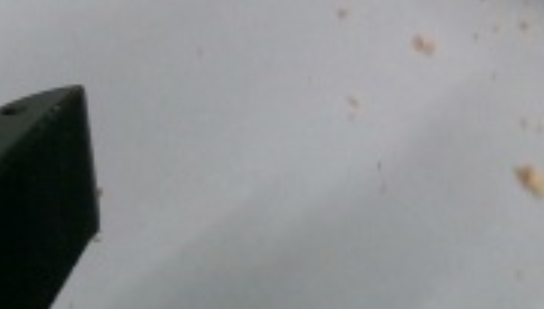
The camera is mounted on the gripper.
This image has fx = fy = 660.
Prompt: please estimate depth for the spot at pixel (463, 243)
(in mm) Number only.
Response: 138

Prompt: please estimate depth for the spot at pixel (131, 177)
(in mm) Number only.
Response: 145

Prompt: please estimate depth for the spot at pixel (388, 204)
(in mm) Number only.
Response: 142

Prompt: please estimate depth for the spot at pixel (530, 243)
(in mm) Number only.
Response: 138

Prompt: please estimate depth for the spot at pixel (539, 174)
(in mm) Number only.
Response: 145

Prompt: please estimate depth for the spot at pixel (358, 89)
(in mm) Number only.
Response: 154

